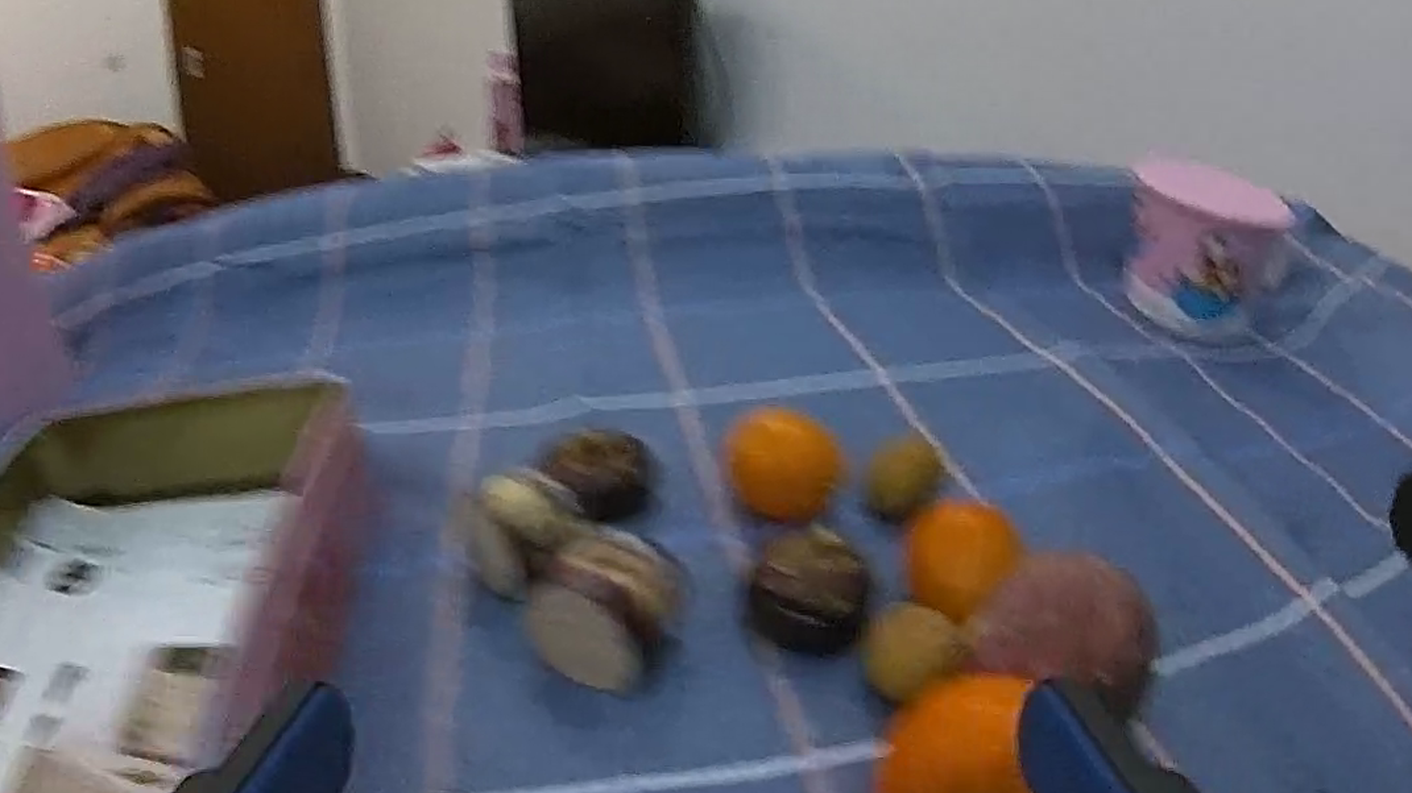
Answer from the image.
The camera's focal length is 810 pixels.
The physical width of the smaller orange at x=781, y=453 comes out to four centimetres.
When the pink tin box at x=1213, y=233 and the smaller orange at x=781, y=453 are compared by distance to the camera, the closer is the smaller orange.
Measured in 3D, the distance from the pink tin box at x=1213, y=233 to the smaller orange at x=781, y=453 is thirty centimetres.
